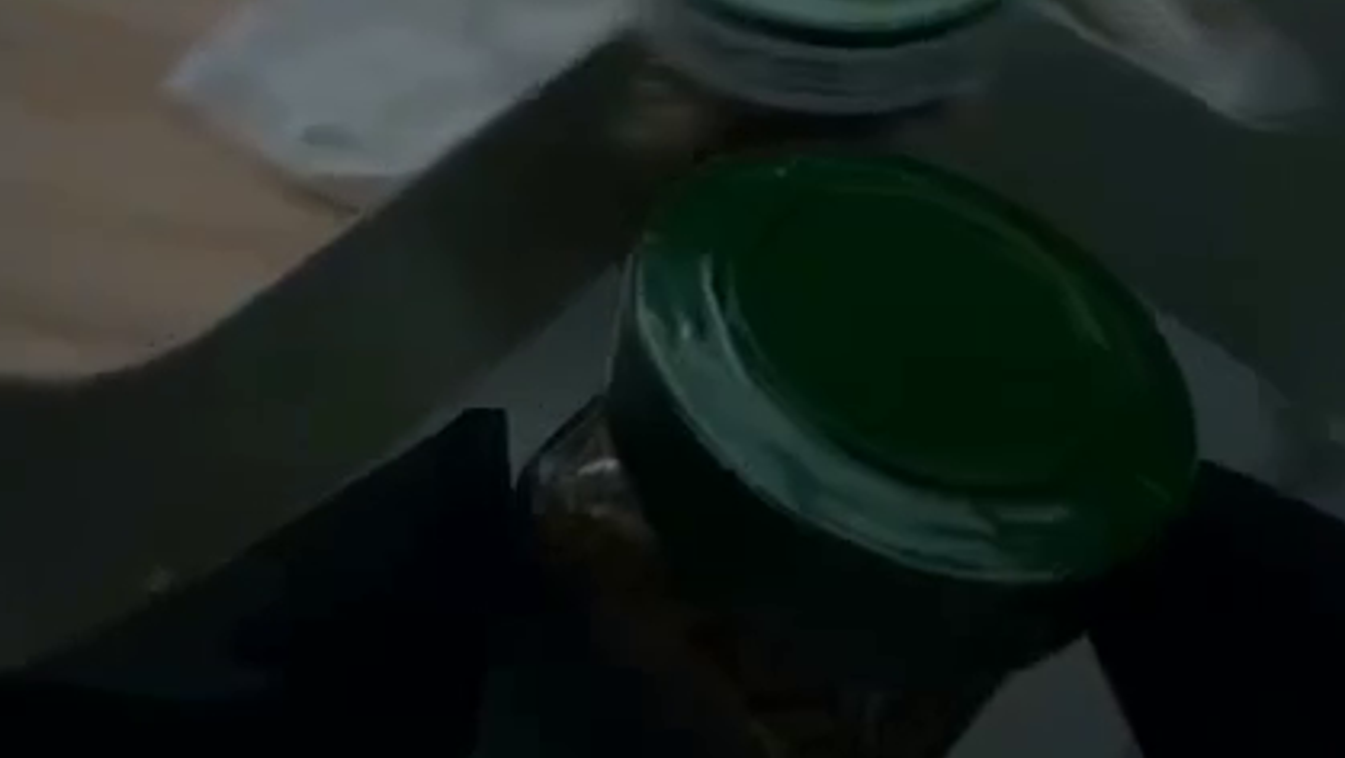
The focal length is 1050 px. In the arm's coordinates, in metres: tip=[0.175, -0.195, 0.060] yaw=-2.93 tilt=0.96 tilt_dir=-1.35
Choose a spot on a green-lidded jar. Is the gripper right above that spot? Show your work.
Green-lidded jar: at (903, 383)
Where the gripper would land: (803, 450)
Error right in the picture ≈ 0.004 m
Error up in the picture ≈ -0.010 m, ignoring height (the point only appears above the landing spot because of the viewpoint)
Picture right, in the arm's axes = (cos(yaw), sin(yaw)) = (cos(-2.93), sin(-2.93)) = (-0.978, -0.210)
Picture up, in the arm's axes = (-sin(yaw), cos(yaw)) = (0.210, -0.978)
Move = error right × picture right + error up × picture up = 0.004 × (-0.978, -0.210) + (-0.010) × (0.210, -0.978) = (-0.006, 0.009) m
Goal = tip + move = (0.175, -0.195) + (-0.006, 0.009) = (0.169, -0.186) m
Distance to move = √((-0.006)² + 0.009²) = 0.011 m
Lined up (within 0.02 m)? 0.011 < 0.02, so yes
